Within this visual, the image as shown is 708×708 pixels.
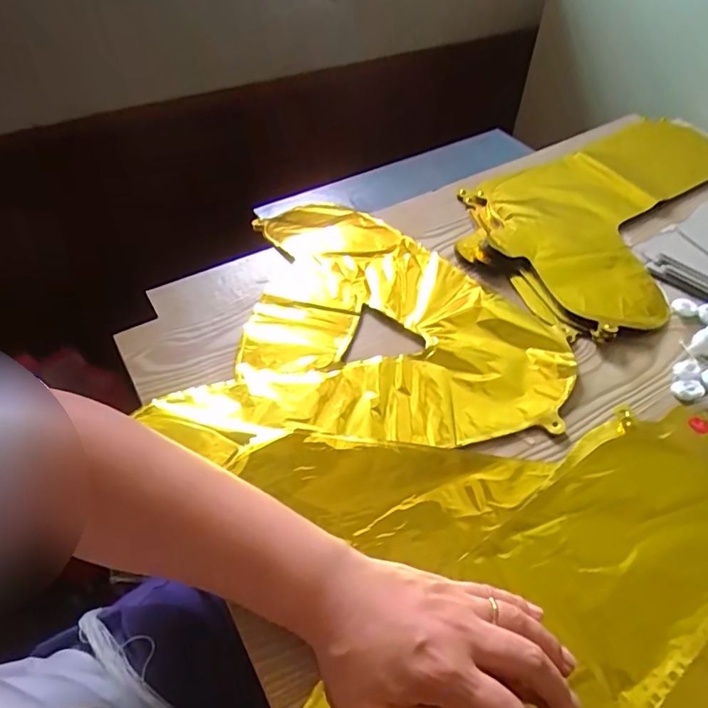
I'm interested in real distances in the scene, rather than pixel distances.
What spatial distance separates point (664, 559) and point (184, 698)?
1.237 ft

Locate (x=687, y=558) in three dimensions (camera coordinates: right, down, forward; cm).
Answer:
(22.4, 13.8, 34.7)

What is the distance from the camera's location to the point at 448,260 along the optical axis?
554 millimetres

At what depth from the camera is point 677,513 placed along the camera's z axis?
1.210 feet

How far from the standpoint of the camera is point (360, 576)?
0.290 m

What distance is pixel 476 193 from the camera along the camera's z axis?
0.629 meters

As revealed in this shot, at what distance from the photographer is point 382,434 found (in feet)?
1.309

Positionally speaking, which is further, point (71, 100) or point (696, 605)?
point (71, 100)

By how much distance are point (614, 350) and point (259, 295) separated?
1.104 feet

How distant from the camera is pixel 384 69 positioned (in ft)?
3.287

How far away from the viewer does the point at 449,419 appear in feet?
1.351

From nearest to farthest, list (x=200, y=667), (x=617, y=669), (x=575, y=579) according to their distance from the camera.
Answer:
(x=617, y=669) → (x=575, y=579) → (x=200, y=667)

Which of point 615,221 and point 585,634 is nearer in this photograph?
point 585,634

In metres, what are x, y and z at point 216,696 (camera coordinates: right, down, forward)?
(-0.112, 0.279, 0.420)

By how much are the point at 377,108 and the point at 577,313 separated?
28.53 inches

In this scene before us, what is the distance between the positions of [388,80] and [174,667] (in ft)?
3.313

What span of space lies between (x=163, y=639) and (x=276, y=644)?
0.645ft

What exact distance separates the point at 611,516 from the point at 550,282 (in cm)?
24.8

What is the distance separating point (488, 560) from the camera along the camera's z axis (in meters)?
0.343

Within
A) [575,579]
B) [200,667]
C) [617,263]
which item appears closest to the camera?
[575,579]

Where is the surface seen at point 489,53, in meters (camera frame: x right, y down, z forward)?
(0.276, -0.610, 1.050)

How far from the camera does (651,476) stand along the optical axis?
0.386 m

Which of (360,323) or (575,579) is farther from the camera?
(360,323)
